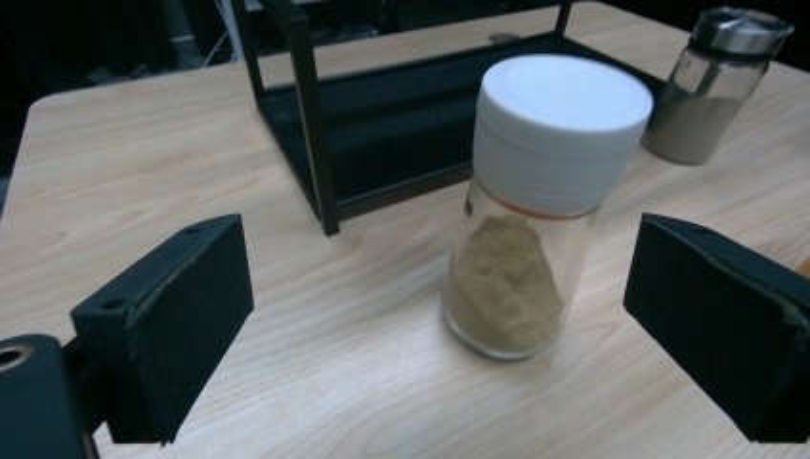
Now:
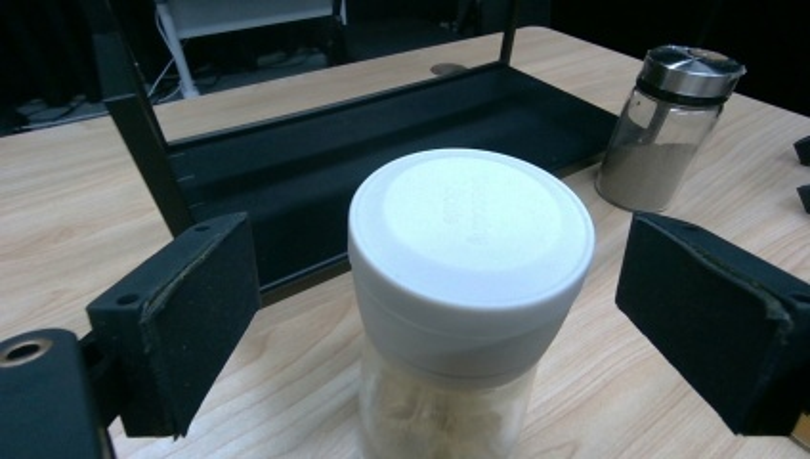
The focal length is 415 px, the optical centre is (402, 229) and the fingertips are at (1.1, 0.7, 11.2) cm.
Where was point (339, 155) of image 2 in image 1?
[411, 104]
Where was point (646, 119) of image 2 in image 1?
[696, 77]
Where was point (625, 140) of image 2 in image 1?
[673, 97]
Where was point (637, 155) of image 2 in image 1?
[684, 110]
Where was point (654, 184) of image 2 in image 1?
[698, 137]
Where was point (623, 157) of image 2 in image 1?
[671, 113]
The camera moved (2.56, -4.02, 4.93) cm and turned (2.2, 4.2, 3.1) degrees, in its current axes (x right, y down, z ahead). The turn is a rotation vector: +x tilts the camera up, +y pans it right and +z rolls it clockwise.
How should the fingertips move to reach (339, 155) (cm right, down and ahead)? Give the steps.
Match in image 1: (411, 104)
Lens distortion: small
Corrected for the turn = (411, 104) rotated by (-2.2, -4.2, -3.1) degrees = (374, 122)
Shift in x = 374 − 339 = 35 px
Pixels from centre = 374 − 402 = -28 px
Depth = (focal length × move right − pixels from centre × move ahead) / shift = (415 × 2.56 − (-28) × 4.93) / 35 = (1062.4 − (-138.04)) / 35 = 1200.44 / 35 = 34.3 cm
Right of the camera = (x − centre x) × depth / focal length = (339 − 402) × 34.3 / 415 = -5.2 cm
Down from the camera = (y − centre y) × depth / focal length = (155 − 229) × 34.3 / 415 = -6.1 cm
From the fingertips = (right, down, depth) − fingertips = (-5.2, -6.1, 34.3) − (1.1, 0.7, 11.2) = (-6.3, -6.8, 23.1) cm
Between the fingers? no
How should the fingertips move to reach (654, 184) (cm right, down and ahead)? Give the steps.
Match in image 1: (698, 137)
Lens distortion: small
Corrected for the turn = (698, 137) rotated by (-2.2, -4.2, -3.1) degrees = (648, 143)
Shift in y = 143 − 184 = -41 px
Pixels from centre = 143 − 229 = -86 px
Depth = (focal length × move down − pixels from centre × move ahead) / shift = (415 × (-4.02) − (-86) × 4.93) / (-41) = (-1668.3 − (-423.98)) / (-41) = -1244.32 / (-41) = 30.3 cm
Right of the camera ≈ 18.6 cm
Down from the camera ≈ -3.3 cm
From the fingertips = (right, down, depth) − fingertips = (18.6, -3.3, 30.3) − (1.1, 0.7, 11.2) = (17.5, -4.0, 19.1) cm
Between the fingers? no
